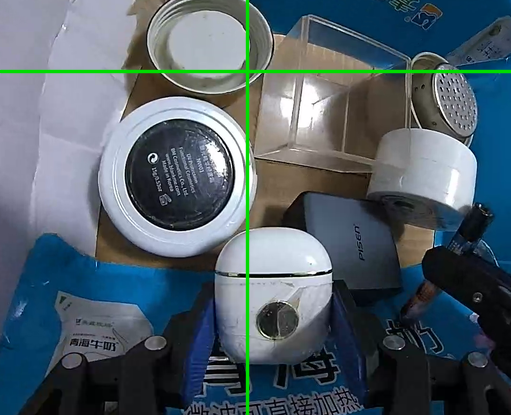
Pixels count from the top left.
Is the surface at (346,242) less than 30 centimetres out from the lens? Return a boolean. true
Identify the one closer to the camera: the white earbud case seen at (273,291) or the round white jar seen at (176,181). The white earbud case is in front.
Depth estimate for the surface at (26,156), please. Close to 9.4 centimetres.
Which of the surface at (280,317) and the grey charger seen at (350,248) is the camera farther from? The grey charger seen at (350,248), by depth.
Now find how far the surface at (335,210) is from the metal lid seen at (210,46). approx 10.4 centimetres
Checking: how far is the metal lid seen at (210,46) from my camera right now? Looks like 12.9 centimetres.
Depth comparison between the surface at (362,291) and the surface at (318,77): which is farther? The surface at (318,77), I'd say.
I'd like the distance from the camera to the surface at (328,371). It's 11.1 centimetres away.
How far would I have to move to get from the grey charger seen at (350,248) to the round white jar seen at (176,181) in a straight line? approx 8.8 centimetres
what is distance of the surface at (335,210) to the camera The camera is 14.3 centimetres from the surface at (335,210).
